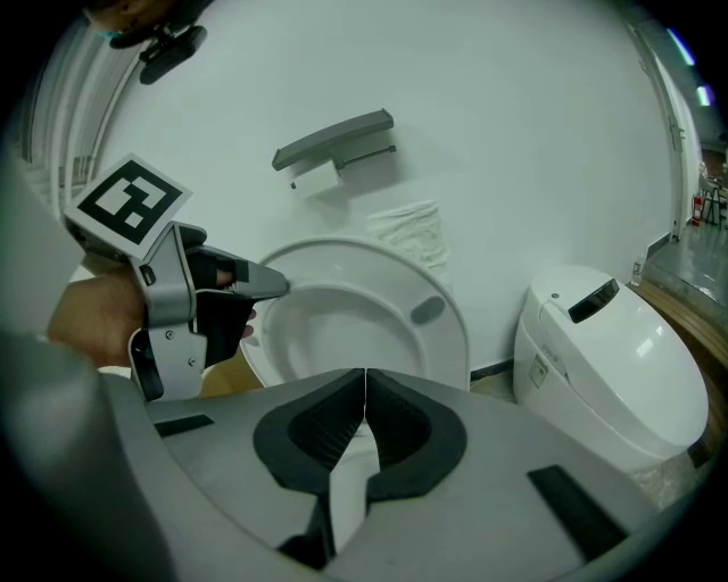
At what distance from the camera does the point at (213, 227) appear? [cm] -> 49.3
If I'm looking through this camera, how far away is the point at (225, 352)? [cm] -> 14.2
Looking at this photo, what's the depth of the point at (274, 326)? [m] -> 0.251
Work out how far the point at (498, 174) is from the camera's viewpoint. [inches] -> 14.1
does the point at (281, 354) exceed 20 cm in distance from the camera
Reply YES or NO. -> YES.
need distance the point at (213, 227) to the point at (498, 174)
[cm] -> 94.2
